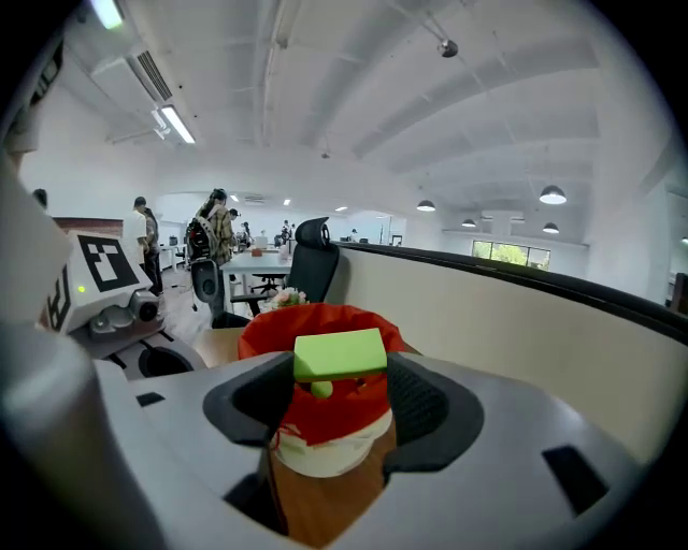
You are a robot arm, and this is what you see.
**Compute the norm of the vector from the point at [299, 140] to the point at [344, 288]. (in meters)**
It's about 4.13 m.

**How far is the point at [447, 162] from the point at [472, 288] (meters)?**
They're about 4.94 m apart.

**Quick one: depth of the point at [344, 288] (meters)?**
The camera is 0.86 m from the point at [344, 288].

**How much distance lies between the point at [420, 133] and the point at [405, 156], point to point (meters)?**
Estimated: 0.90 m.

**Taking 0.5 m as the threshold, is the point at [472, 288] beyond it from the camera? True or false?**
false

